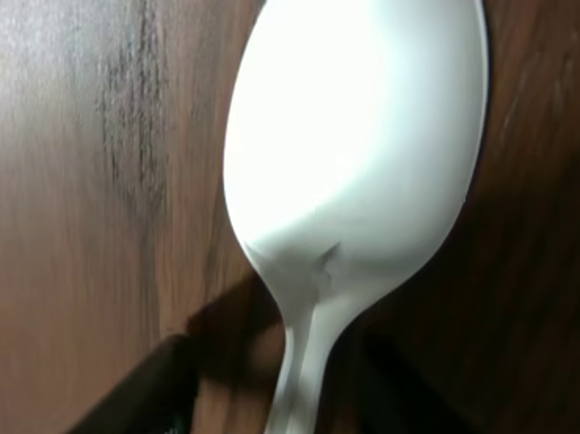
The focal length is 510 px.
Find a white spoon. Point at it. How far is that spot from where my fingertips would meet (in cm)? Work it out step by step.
Where the fingertips would meet: pixel (263, 364), depth ≈ 9.5 cm
White spoon: pixel (356, 121), depth ≈ 7.4 cm
Ahead = object depth - fingertip depth = 7.4 - 9.5 = -2.1 cm
Right of the fingertips ≈ 1.4 cm
Down from the fingertips ≈ -4.3 cm
Distance = √(ahead² + right² + down²) = √((-2.1)² + 1.4² + (-4.3)²) = 5.0 cm
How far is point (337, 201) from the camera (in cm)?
7.8
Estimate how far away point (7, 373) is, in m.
0.107
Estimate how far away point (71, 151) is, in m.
0.085
